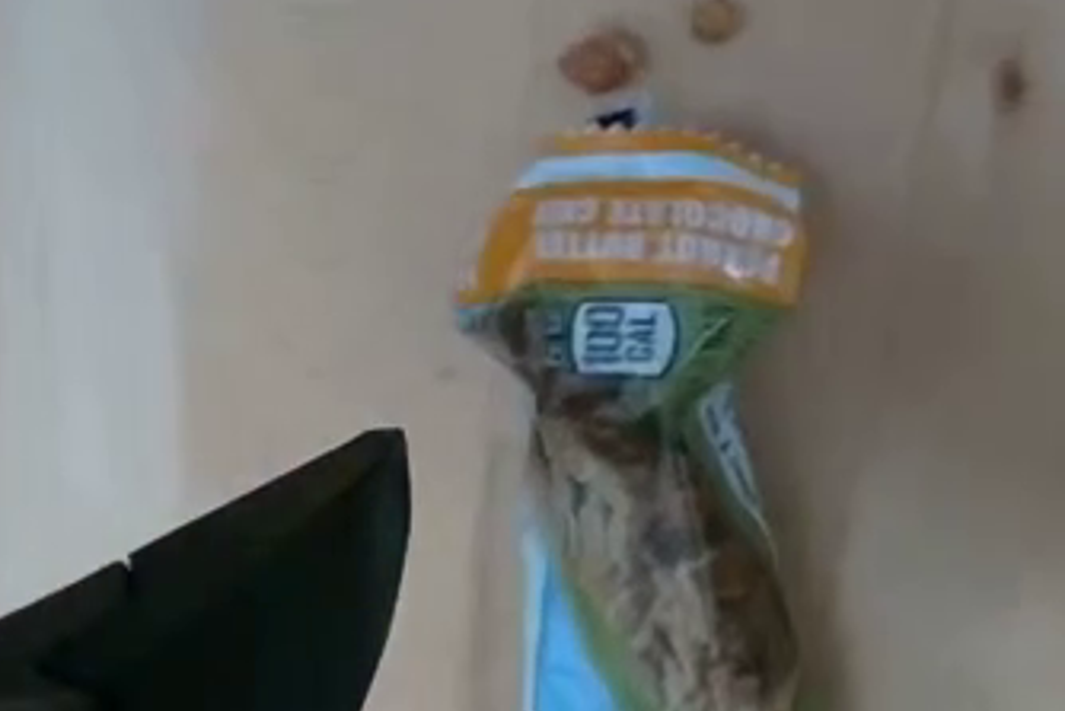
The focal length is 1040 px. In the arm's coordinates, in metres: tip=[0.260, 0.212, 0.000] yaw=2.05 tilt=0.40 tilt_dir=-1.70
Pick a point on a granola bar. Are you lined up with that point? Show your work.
Granola bar: pixel (648, 486)
Going straight down, the gripper lands at: (770, 452)
Gap right in the picture ≈ -0.010 m
Gap up in the picture ≈ -0.003 m
Picture right, in the arm's axes = (cos(yaw), sin(yaw)) = (cos(2.05), sin(2.05)) = (-0.461, 0.887)
Picture up, in the arm's axes = (-sin(yaw), cos(yaw)) = (-0.887, -0.461)
Move = gap right · picture right + gap up · picture up = -0.010 · (-0.461, 0.887) + (-0.003) · (-0.887, -0.461) = (0.007, -0.007) m
Goal = tip + move = (0.260, 0.212) + (0.007, -0.007) = (0.267, 0.205) m
Length of the move = √(0.007² + (-0.007)²) = 0.010 m
Lined up (within 0.02 m)? 0.010 < 0.02, so yes
